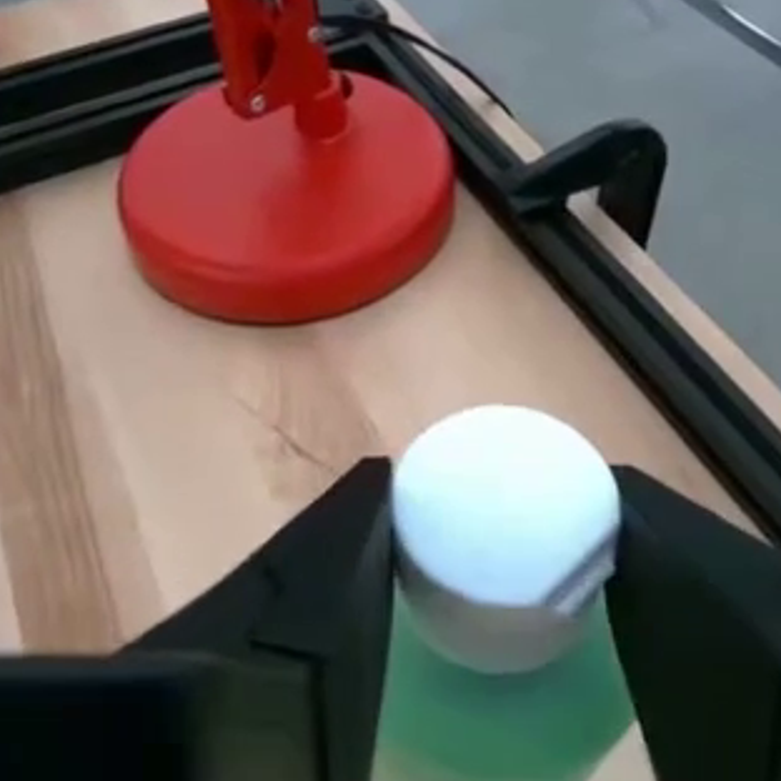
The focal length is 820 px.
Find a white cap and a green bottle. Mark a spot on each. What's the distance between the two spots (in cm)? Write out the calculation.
White cap: at (504, 494), depth ≈ 9.4 cm
Green bottle: at (509, 714), depth ≈ 10.4 cm
Offset in the image plane ≈ 3.0 cm
Depth offset = 10.4 - 9.4 = 1.0 cm
Distance = √(offset in the image plane² + depth offset²) = √(3.0² + 1.0²) = 3.2 cm
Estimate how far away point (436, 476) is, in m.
0.10
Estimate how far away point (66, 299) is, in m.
0.34
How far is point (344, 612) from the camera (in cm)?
6.9
